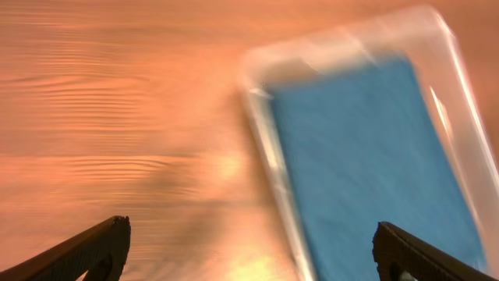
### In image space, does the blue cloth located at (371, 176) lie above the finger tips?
Yes.

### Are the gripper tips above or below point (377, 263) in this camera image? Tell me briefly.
In the camera image, the gripper tips are above point (377, 263).

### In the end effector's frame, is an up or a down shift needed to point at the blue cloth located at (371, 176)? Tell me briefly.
You'd move down.

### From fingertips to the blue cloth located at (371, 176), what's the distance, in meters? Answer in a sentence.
The distance from the fingertips to the blue cloth is 0.280 m.

